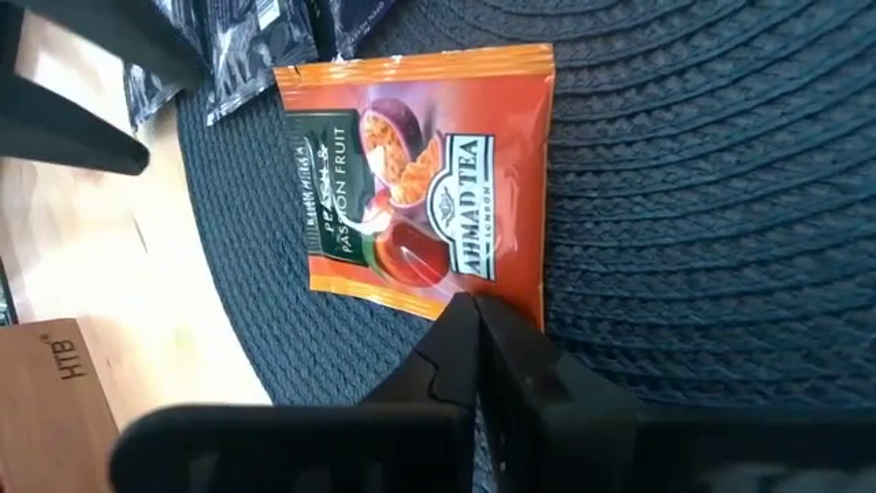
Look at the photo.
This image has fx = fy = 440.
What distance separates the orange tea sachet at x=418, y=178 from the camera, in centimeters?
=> The orange tea sachet at x=418, y=178 is at a depth of 10.3 cm.
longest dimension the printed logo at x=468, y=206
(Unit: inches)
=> At full length, the printed logo at x=468, y=206 measures close to 1.2 in.
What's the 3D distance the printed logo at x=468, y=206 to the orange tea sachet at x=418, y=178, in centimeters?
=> The segment joining the printed logo at x=468, y=206 and the orange tea sachet at x=418, y=178 has a length of 1.5 cm.
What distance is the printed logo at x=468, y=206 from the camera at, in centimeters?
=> From the lens, the printed logo at x=468, y=206 is about 9.7 cm away.
